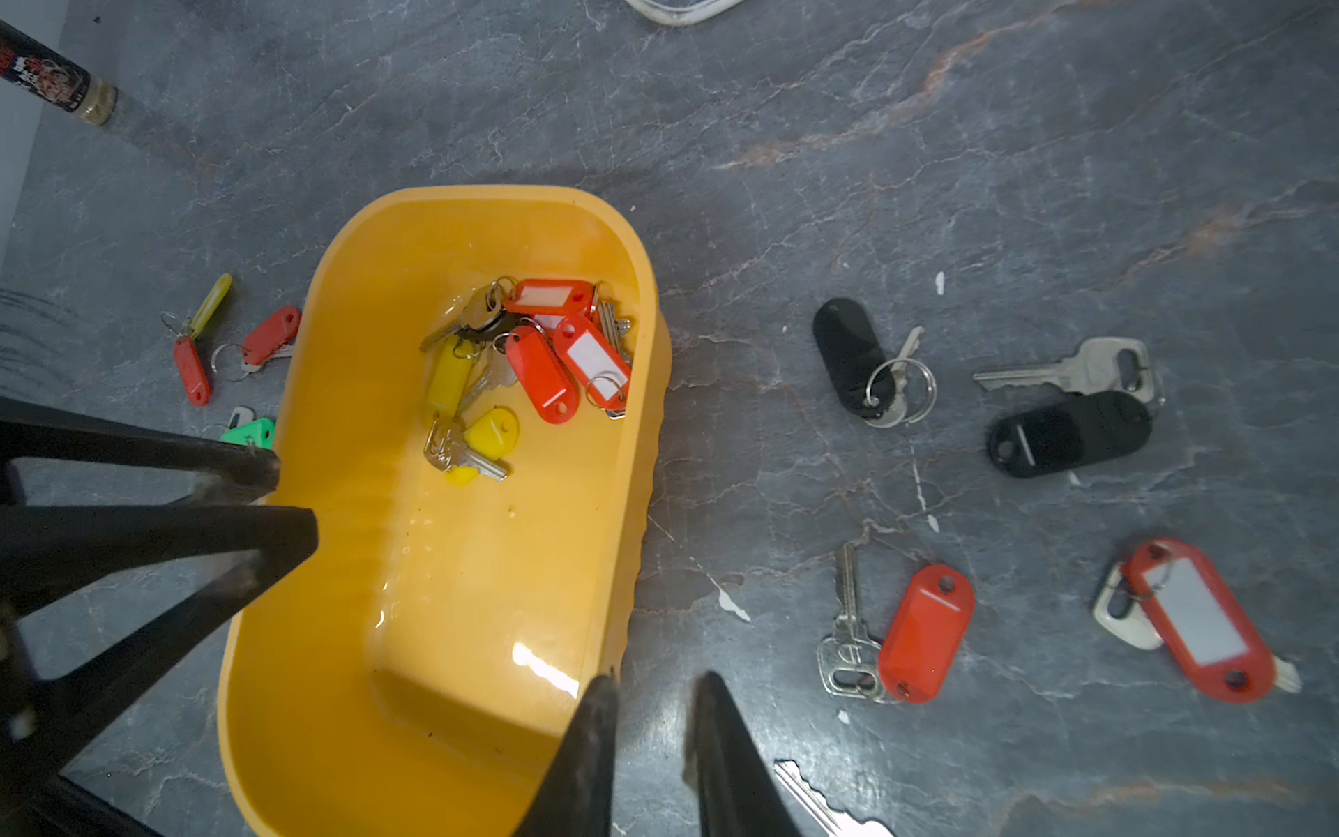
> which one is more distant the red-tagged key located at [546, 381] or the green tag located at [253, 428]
Of the red-tagged key located at [546, 381] and the green tag located at [253, 428], the one farther from the camera is the green tag.
